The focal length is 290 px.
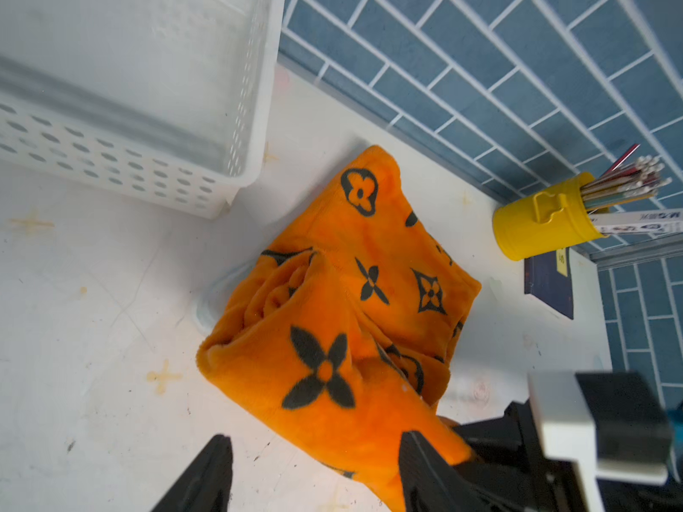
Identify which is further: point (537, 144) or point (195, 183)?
point (537, 144)

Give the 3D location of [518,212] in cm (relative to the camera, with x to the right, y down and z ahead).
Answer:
(27.1, -6.2, 46.9)

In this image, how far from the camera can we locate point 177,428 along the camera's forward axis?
0.202 metres

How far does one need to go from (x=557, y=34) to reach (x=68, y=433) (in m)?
0.535

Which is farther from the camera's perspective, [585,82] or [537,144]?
[537,144]

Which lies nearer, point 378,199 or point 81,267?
point 81,267

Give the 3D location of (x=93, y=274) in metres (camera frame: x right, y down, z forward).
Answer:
(-0.182, 0.013, 0.195)

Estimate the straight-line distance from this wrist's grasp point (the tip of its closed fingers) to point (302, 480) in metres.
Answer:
0.202

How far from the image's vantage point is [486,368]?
16.25 inches

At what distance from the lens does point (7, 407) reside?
15.7cm

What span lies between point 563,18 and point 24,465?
1.816ft

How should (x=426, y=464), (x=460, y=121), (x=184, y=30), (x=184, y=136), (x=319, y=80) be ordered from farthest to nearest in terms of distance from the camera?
(x=460, y=121)
(x=319, y=80)
(x=184, y=30)
(x=184, y=136)
(x=426, y=464)

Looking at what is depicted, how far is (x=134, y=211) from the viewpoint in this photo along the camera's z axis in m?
0.219

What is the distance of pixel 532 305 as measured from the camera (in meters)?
0.515

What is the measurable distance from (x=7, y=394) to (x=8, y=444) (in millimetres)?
28

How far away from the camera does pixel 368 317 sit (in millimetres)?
309

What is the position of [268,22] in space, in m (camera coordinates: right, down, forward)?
(-0.060, -0.174, 0.231)

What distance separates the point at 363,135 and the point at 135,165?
0.282 m

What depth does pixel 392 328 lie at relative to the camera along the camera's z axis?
0.325 meters

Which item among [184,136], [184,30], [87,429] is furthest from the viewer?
[184,30]

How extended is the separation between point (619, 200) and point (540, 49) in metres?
0.195

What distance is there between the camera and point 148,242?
21.9 centimetres

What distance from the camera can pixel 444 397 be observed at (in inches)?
14.04

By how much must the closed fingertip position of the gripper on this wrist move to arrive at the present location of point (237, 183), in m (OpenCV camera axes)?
(-0.062, -0.098, 0.093)

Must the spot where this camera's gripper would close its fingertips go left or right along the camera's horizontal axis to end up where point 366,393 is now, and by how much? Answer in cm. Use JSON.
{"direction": "right", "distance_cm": 2.0}

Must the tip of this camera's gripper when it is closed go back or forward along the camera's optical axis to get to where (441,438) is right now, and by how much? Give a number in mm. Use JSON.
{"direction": "forward", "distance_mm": 79}

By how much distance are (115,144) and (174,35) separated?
178 mm
